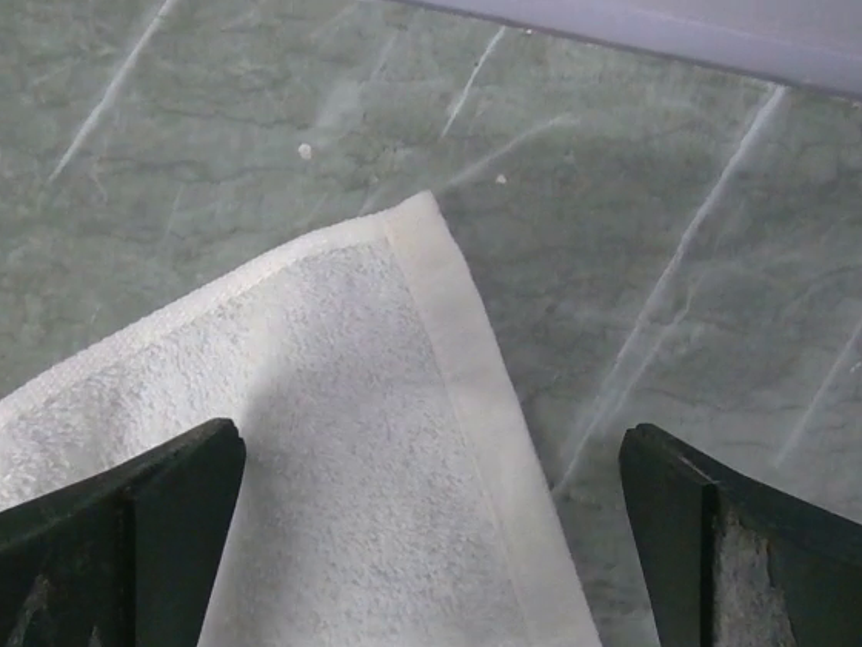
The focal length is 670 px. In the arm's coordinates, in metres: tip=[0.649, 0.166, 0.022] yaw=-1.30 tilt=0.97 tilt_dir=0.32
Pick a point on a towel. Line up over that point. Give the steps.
Towel: pixel (400, 610)
Where the gripper would land: (433, 437)
Error right in the picture ~ -0.007 m
Error up in the picture ~ -0.040 m
Picture right, in the arm's axes = (cos(yaw), sin(yaw)) = (cos(-1.30), sin(-1.30)) = (0.267, -0.964)
Picture up, in the arm's axes = (-sin(yaw), cos(yaw)) = (0.964, 0.267)
Move = error right * picture right + error up * picture up = -0.007 * (0.267, -0.964) + (-0.040) * (0.964, 0.267) = (-0.040, -0.004) m
Goal = tip + move = (0.649, 0.166) + (-0.040, -0.004) = (0.609, 0.162) m
Distance to move = sqrt((-0.040)**2 + (-0.004)**2) = 0.040 m
Lined up already (within 0.02 m)? 0.040 >= 0.02, so no
